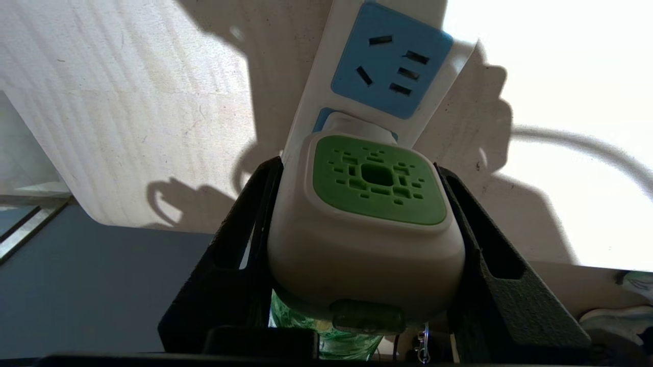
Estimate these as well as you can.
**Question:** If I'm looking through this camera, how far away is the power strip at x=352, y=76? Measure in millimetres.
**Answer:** 118 mm

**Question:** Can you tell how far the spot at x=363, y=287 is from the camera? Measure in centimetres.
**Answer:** 7.3 cm

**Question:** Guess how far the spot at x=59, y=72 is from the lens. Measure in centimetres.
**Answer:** 17.2 cm

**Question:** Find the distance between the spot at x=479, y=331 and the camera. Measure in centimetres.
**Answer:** 7.0 cm

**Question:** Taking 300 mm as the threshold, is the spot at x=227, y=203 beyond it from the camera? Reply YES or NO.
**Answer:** NO

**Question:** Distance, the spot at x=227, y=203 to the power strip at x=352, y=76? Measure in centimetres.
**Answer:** 14.3 cm

